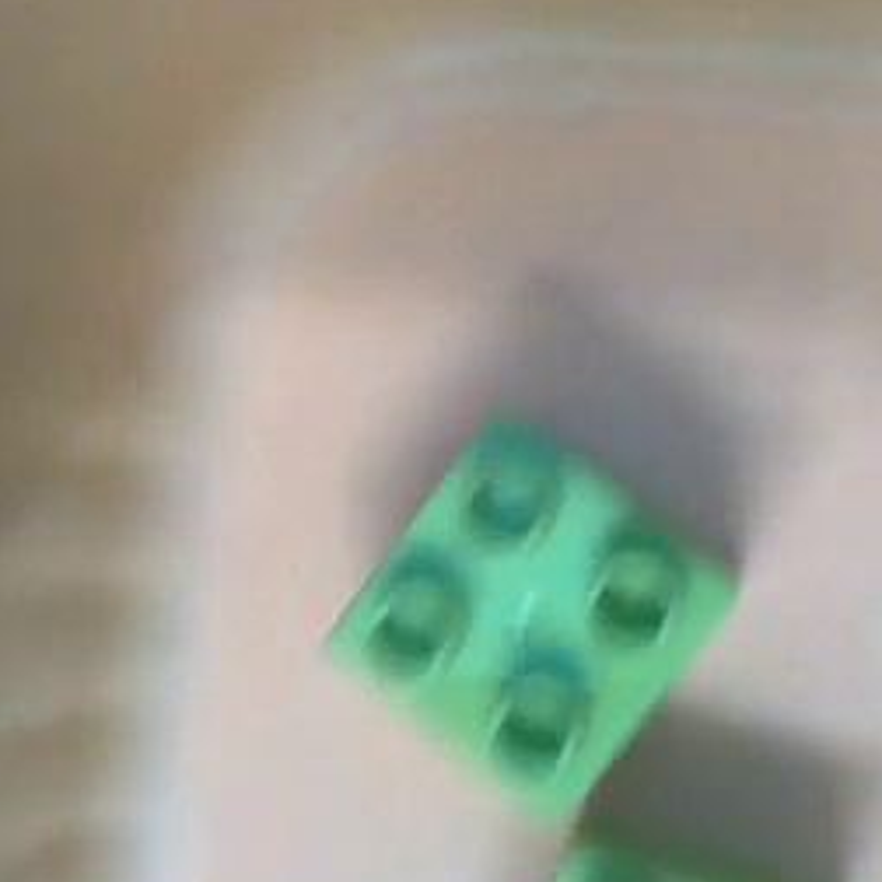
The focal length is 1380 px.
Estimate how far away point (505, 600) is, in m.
0.142
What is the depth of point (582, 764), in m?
0.142
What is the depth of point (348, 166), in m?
0.159
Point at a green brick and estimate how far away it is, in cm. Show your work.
Pixel: (533, 617)
Edges: (435, 738), (626, 496)
Span in pixels = √((626 − 435)² + (738 − 496)²) = 308 px
Actual span ≈ 3.2 cm
Distance from the camera = focal length × actual span ÷ span in pixels = 1380 × 3.2 ÷ 308 = 14.3 cm
